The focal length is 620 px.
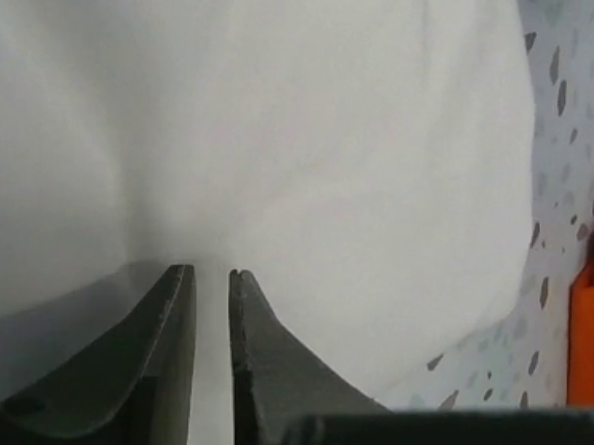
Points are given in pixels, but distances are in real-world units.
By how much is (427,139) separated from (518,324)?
0.712ft

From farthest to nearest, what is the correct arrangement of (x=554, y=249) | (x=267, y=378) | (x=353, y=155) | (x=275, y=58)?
(x=554, y=249) → (x=353, y=155) → (x=275, y=58) → (x=267, y=378)

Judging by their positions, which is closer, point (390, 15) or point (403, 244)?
point (390, 15)

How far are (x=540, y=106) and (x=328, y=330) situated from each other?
222 millimetres

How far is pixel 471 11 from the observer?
0.20 meters

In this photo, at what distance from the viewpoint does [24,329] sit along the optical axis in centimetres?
12.7

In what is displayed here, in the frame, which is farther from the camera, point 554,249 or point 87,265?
point 554,249

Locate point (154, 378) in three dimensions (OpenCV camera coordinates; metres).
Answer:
(-0.019, 0.021, 0.083)

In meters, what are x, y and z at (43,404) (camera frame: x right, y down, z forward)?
(-0.029, 0.021, 0.071)

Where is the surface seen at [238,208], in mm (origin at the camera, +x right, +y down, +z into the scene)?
(-15, -4, 158)

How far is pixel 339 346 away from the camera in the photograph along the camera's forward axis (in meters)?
0.19

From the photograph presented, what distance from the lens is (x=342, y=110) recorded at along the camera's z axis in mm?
172

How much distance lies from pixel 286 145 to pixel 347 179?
2.4 cm

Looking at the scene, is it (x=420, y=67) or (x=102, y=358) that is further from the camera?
(x=420, y=67)

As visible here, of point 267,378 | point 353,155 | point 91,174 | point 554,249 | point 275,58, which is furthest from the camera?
point 554,249

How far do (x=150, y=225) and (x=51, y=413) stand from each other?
0.08m

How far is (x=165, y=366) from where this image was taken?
0.305 ft

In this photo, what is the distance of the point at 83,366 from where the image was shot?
8.7 cm

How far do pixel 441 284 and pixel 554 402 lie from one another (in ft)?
0.96

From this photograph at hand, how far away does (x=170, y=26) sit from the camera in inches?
5.25

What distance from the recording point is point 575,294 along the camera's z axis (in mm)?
427

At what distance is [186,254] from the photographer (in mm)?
150

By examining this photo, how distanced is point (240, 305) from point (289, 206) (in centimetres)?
5.7
